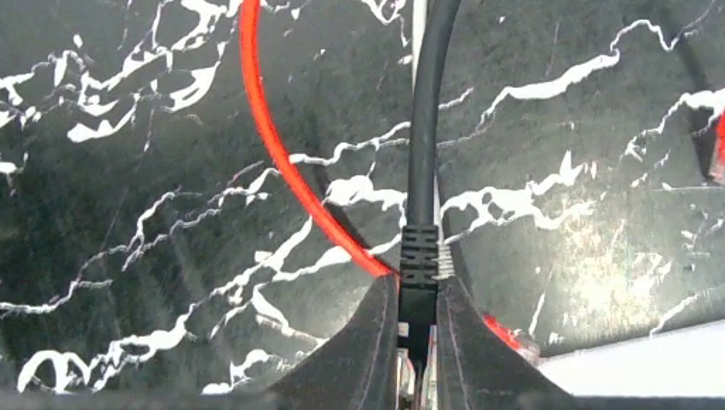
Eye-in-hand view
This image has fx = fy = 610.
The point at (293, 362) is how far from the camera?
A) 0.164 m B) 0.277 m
B) 0.277 m

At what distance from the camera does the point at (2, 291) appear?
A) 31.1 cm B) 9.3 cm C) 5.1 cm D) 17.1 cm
A) 31.1 cm

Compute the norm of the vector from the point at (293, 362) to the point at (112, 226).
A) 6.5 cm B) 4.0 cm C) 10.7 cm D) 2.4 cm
C) 10.7 cm

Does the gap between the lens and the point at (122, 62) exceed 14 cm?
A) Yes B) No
A) Yes

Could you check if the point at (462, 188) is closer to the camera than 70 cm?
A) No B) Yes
B) Yes

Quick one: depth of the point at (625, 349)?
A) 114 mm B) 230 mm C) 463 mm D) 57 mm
B) 230 mm

